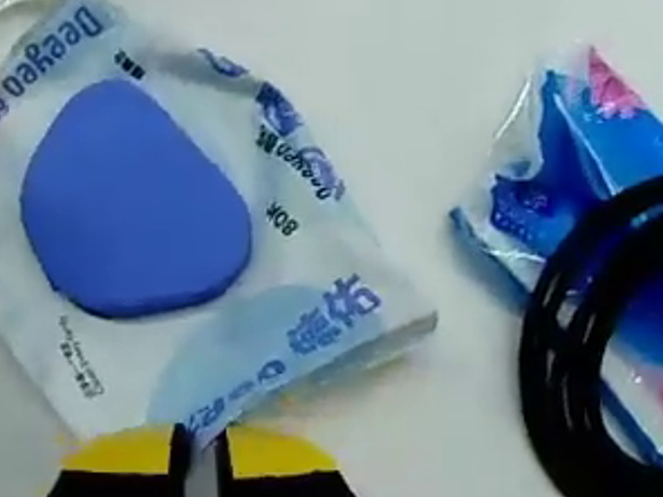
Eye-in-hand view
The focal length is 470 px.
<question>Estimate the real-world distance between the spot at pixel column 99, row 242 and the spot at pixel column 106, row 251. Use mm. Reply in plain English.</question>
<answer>Going straight from the spot at pixel column 99, row 242 to the spot at pixel column 106, row 251 covers 5 mm.</answer>
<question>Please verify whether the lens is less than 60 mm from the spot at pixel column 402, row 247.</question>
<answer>No</answer>
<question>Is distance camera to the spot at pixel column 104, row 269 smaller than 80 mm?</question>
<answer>No</answer>
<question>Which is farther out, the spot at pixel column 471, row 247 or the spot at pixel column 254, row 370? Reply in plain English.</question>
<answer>Of the spot at pixel column 471, row 247 and the spot at pixel column 254, row 370, the more remote from the camera is the spot at pixel column 471, row 247.</answer>
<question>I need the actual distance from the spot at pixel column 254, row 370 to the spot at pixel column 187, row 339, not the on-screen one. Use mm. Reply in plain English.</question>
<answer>The straight-line distance between the spot at pixel column 254, row 370 and the spot at pixel column 187, row 339 is 26 mm.</answer>
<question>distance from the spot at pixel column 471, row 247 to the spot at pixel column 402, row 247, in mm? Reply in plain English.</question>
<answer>The estimated distance from the spot at pixel column 402, row 247 to the spot at pixel column 471, row 247 is 24 mm.</answer>
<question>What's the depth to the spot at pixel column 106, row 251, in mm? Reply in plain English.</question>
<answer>Measured from the camera, the spot at pixel column 106, row 251 is 147 mm away.</answer>
